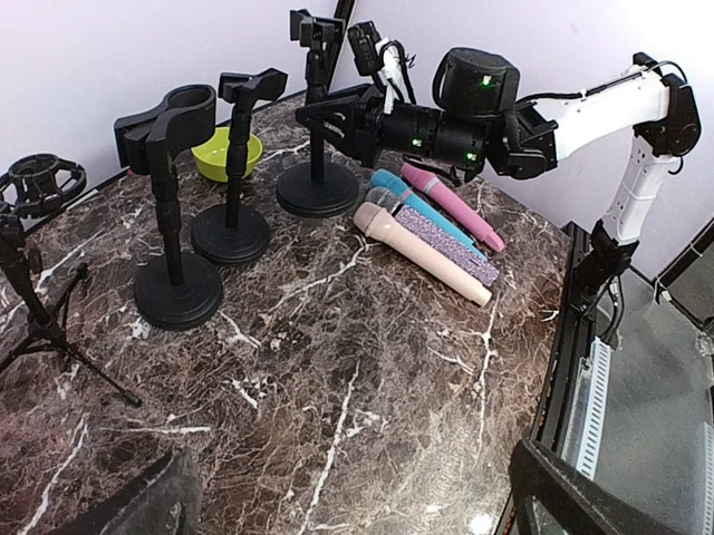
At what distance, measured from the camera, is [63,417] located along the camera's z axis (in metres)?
0.294

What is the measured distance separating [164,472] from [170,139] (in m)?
0.247

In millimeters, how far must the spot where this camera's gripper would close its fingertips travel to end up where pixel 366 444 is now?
310

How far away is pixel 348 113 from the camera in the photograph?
0.364m

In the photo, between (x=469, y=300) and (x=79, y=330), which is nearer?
(x=79, y=330)

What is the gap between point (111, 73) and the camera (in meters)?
0.422

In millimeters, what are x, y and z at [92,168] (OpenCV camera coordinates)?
(-400, -157, 493)

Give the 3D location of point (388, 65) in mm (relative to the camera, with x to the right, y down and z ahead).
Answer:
(40, -199, 336)

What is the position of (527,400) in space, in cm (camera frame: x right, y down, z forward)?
(24.1, 17.7, 45.7)

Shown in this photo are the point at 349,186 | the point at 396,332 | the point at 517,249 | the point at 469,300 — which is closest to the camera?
the point at 396,332

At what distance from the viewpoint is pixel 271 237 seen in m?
0.526

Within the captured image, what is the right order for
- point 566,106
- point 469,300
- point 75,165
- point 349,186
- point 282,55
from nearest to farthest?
1. point 75,165
2. point 566,106
3. point 469,300
4. point 349,186
5. point 282,55

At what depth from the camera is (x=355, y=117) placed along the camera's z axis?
35.8cm

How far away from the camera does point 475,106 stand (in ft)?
1.071

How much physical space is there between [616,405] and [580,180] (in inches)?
19.85

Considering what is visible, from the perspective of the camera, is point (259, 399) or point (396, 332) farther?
point (396, 332)

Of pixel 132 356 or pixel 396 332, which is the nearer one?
pixel 132 356

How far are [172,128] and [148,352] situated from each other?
0.796ft

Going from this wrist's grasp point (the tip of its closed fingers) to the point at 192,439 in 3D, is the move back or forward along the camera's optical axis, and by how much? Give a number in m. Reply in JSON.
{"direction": "forward", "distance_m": 0.236}

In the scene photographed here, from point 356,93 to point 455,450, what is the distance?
1.369 feet

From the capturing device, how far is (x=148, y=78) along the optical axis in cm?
48.9

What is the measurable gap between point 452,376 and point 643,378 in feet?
1.386

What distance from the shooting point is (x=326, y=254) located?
1.743 ft

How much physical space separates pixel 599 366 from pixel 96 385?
0.711 m

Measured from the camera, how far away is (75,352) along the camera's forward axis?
1.046 feet

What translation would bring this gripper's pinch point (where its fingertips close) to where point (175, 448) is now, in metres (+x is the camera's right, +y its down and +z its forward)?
(-0.169, 0.119, 0.225)

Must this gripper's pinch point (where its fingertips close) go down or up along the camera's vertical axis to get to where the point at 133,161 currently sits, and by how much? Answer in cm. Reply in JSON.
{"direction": "up", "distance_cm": 13.6}
